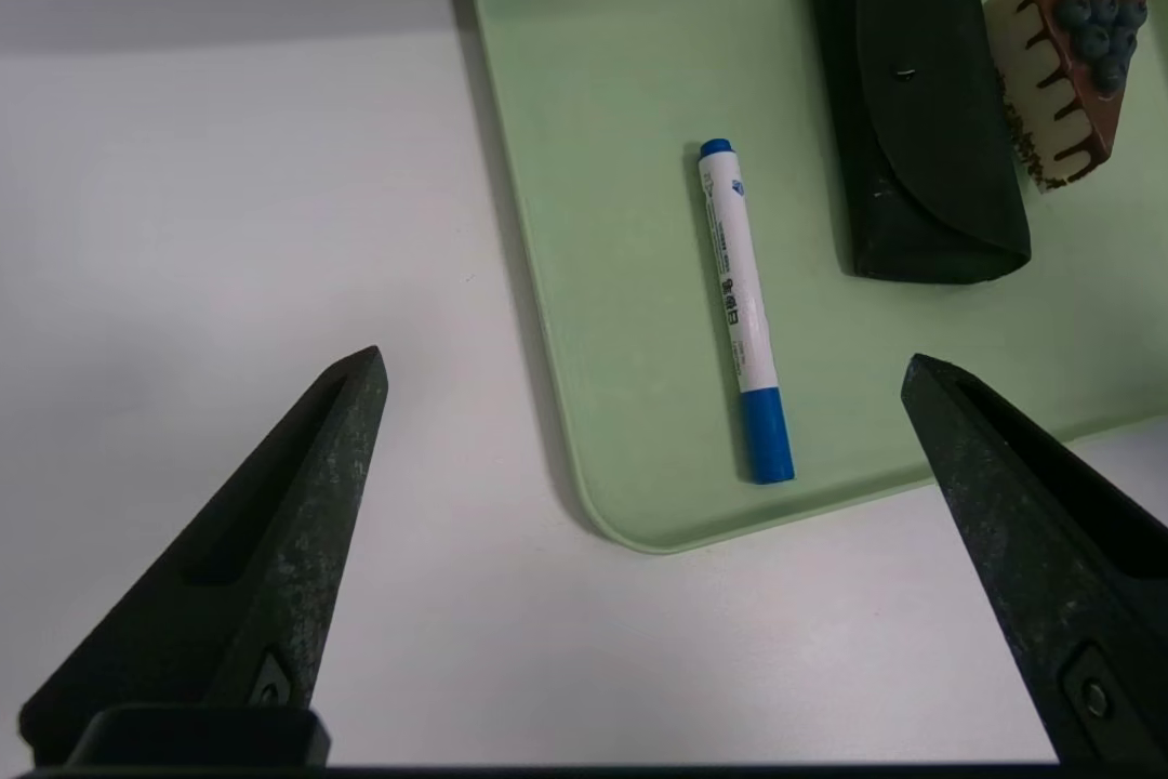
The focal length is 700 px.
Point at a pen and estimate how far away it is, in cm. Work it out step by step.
Pixel: (745, 308)
Opposite edges: (716, 139), (774, 482)
Apparent span = √((774 − 716)² + (482 − 139)²) = 348 px
True span ≈ 14.3 cm
Depth = focal length × true span / apparent span = 700 × 14.3 / 348 = 28.8 cm
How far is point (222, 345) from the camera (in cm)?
24.9
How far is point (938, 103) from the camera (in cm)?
29.5
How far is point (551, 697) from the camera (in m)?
0.260
